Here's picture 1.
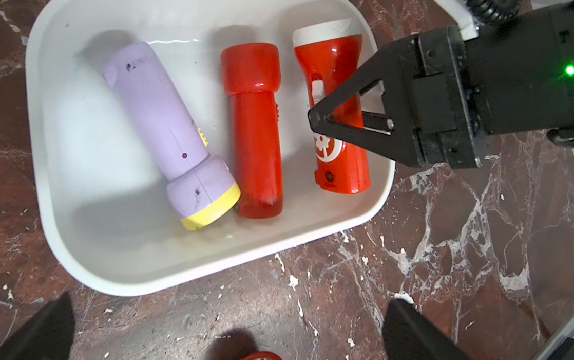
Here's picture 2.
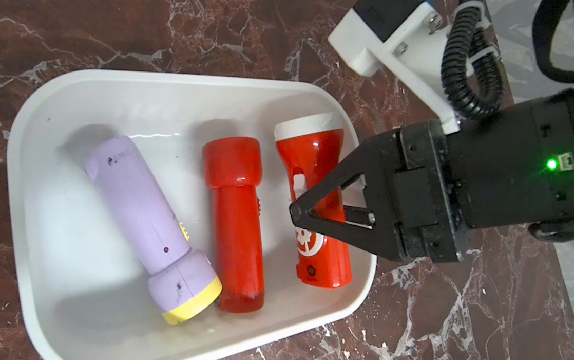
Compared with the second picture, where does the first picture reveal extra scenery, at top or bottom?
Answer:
Bottom
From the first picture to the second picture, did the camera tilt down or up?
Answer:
Up
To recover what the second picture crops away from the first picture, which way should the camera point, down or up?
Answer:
Down
